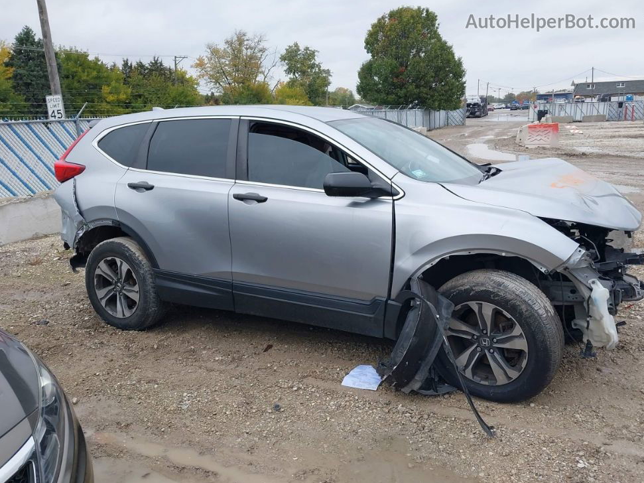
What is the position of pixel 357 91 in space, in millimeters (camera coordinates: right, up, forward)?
(3302, 13782, 50875)

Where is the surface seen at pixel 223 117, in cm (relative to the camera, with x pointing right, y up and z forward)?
(-77, 97, 432)

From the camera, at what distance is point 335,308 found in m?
3.78

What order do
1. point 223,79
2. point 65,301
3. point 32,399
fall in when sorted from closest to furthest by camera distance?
point 32,399 → point 65,301 → point 223,79

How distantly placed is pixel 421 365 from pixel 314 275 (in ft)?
3.07

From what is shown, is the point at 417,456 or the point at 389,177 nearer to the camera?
the point at 417,456

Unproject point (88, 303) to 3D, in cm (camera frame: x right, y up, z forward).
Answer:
(-234, -62, 554)

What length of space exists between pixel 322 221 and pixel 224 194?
0.85 metres

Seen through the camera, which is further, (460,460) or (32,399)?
(460,460)

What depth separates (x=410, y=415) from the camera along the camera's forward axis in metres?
3.40

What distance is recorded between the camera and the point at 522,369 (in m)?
3.30

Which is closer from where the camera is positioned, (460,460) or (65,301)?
(460,460)

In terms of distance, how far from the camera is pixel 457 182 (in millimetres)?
3857

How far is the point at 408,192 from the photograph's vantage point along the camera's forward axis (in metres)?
3.54

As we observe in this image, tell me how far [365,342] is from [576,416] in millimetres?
1613

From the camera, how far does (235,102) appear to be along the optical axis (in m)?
35.8

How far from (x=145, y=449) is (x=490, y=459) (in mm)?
1935

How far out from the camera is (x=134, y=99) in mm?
39711

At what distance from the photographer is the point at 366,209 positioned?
357cm

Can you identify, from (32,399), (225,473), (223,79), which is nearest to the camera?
(32,399)

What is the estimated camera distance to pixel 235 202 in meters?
4.04

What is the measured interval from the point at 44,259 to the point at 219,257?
429 centimetres

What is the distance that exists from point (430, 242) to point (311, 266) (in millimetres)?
850
